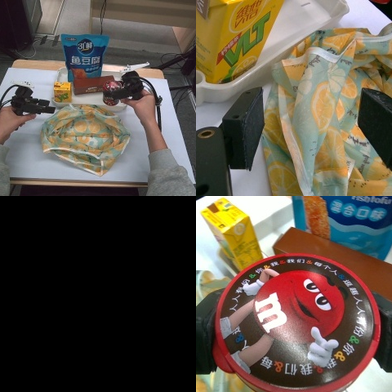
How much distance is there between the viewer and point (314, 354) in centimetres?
6.5

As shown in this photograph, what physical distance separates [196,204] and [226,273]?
273 millimetres

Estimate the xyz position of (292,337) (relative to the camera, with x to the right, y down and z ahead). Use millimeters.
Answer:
(-1, 17, 67)

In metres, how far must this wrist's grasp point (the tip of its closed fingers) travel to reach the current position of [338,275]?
0.038

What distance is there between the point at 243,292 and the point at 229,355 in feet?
0.092

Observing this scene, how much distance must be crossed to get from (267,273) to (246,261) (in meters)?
0.181

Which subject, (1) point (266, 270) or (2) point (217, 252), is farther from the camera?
(2) point (217, 252)

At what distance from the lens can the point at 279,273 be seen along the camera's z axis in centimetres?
8.5

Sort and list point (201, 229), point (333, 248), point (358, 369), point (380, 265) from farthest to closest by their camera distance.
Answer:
point (201, 229)
point (333, 248)
point (380, 265)
point (358, 369)

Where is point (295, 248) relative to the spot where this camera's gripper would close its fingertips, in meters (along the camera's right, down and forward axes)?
(0.001, -0.070, 0.136)

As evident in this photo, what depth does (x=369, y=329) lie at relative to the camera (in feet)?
0.232

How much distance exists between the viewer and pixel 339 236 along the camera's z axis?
0.790ft

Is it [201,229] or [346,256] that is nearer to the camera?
[346,256]

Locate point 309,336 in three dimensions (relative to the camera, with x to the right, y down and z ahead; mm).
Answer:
(6, 16, 68)

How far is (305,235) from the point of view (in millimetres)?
259

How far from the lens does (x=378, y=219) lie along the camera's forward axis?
0.667 feet

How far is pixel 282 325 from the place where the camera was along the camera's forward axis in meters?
0.070

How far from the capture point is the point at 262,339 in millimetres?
67

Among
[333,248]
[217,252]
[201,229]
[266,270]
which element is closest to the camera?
[266,270]

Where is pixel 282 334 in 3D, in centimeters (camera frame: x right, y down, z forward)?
(-0.4, 1.5, 6.8)

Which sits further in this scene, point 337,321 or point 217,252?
point 217,252

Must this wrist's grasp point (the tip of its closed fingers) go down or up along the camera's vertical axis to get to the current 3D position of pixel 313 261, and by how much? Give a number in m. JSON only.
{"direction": "up", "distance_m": 0.023}

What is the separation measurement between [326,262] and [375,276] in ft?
0.476

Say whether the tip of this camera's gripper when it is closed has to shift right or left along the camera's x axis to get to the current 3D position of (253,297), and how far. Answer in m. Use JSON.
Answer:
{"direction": "left", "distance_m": 0.018}

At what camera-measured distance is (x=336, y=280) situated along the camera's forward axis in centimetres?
8.3

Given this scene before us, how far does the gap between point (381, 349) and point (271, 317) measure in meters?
0.049

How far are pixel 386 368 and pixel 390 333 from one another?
15mm
